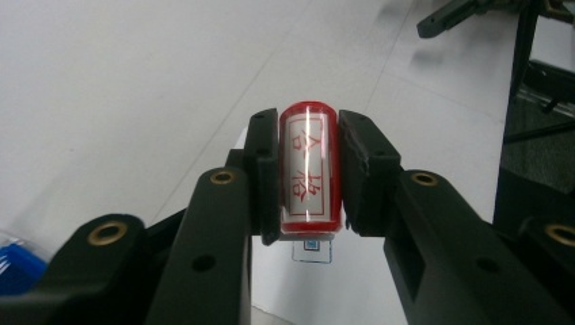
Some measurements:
Input: Quick one: the spot at pixel (362,69) nearer the lens than the spot at pixel (521,18)?
[a] Yes
[b] No
Output: [a] Yes
Input: how far is the spot at pixel (227,96) from the spot at pixel (362,69) in real life
[a] 83.3 cm
[b] 43.5 cm
[c] 11.8 cm
[d] 22.7 cm
Output: [c] 11.8 cm
Input: From the camera, how far is the spot at pixel (224,194)?
[a] 3.8 cm
[b] 1.9 cm
[c] 14.2 cm
[d] 7.3 cm
Output: [d] 7.3 cm
Input: farther from camera: the spot at pixel (227,96) or the spot at pixel (364,54)?
[a] the spot at pixel (227,96)
[b] the spot at pixel (364,54)
Output: [b] the spot at pixel (364,54)
Input: The spot at pixel (137,81) vs the spot at pixel (448,201): how much deeper into the scene is the first?
[a] 2.3 cm
[b] 15.8 cm
[c] 4.4 cm
[d] 8.3 cm
Output: [b] 15.8 cm
